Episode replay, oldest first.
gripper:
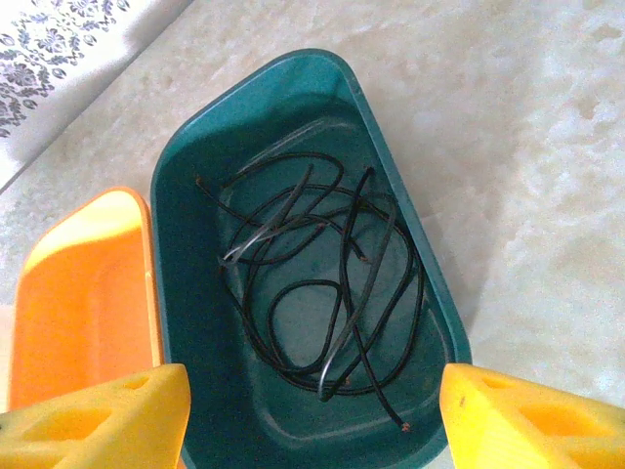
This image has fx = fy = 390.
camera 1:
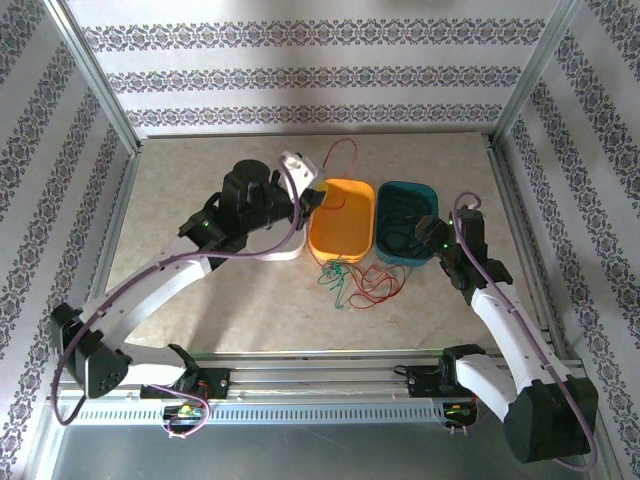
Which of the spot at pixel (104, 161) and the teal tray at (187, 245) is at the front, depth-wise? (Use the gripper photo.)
The teal tray at (187, 245)
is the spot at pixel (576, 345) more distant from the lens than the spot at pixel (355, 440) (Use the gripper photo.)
No
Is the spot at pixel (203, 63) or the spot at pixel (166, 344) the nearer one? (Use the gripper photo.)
The spot at pixel (166, 344)
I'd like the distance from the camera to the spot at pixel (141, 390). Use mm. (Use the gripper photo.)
75 mm
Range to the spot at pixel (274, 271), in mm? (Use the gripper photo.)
283 mm
